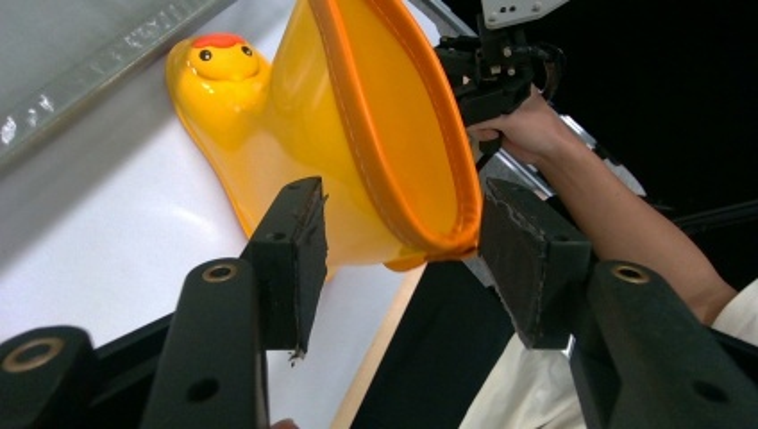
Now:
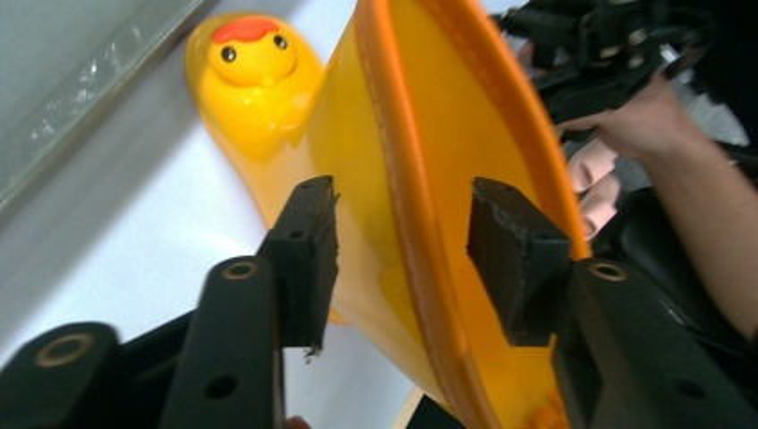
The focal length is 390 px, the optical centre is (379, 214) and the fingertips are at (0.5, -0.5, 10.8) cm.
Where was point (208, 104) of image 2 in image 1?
[184, 99]
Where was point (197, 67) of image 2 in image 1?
[177, 69]
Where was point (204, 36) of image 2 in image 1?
[185, 45]
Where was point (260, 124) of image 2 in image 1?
[229, 111]
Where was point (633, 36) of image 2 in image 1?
[505, 51]
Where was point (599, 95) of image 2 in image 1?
[493, 101]
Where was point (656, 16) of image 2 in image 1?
[518, 40]
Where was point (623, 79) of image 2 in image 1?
[507, 88]
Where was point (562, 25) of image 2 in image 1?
[463, 57]
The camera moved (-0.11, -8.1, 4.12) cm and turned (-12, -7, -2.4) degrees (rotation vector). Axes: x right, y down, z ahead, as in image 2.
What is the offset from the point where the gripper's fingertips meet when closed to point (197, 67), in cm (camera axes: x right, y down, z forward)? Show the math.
Same point in image 1: (177, 69)
Lens distortion: small
Corrected for the turn = (177, 69) rotated by (12, 7, 2.4) degrees = (224, -30)
Disparity in y = -30 − 67 = -97 px
Pixels from centre = -30 − 214 = -244 px
Depth = (focal length × move down − pixels from centre × move ahead) / disparity = (390 × (-8.1) − (-244) × 4.12) / (-97) = (-3159 − (-1005.28)) / (-97) = -2153.72 / (-97) = 22.2 cm
Right of the camera ≈ -10.5 cm
Down from the camera ≈ -8.5 cm
From the fingertips = (right, down, depth) − fingertips = (-10.5, -8.5, 22.2) − (0.5, -0.5, 10.8) = (-11.0, -8.0, 11.4) cm
Between the fingers? no
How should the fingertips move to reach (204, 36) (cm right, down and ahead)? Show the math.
Same point in image 1: (185, 45)
Lens distortion: small
Corrected for the turn = (185, 45) rotated by (12, 7, 2.4) degrees = (231, -58)
Disparity in y = -58 − 36 = -94 px
Pixels from centre = -58 − 214 = -272 px
Depth = (focal length × move down − pixels from centre × move ahead) / disparity = (390 × (-8.1) − (-272) × 4.12) / (-94) = (-3159 − (-1120.64)) / (-94) = -2038.36 / (-94) = 21.7 cm
Right of the camera = (x − centre x) × depth / focal length = (204 − 379) × 21.7 / 390 = -9.7 cm
Down from the camera = (y − centre y) × depth / focal length = (36 − 214) × 21.7 / 390 = -9.9 cm
From the fingertips = (right, down, depth) − fingertips = (-9.7, -9.9, 21.7) − (0.5, -0.5, 10.8) = (-10.2, -9.4, 10.9) cm
Between the fingers? no
